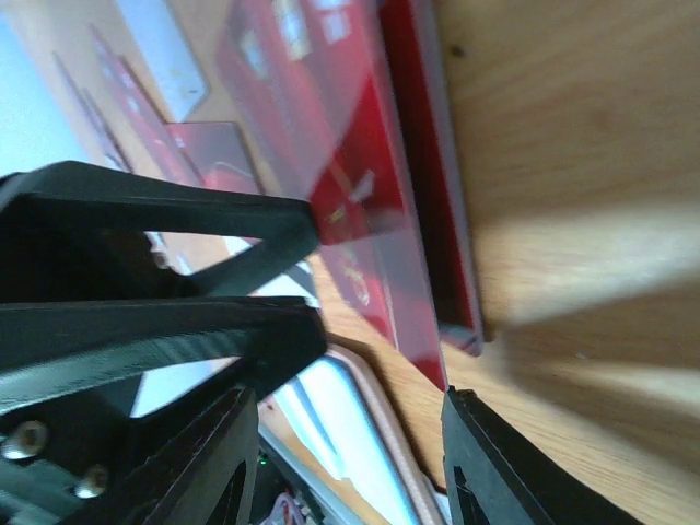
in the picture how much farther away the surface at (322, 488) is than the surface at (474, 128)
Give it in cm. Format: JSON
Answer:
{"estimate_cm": 33.0}
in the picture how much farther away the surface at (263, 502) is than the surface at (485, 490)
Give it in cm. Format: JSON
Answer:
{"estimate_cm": 44.4}
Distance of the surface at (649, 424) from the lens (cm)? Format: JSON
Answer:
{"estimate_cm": 7.1}
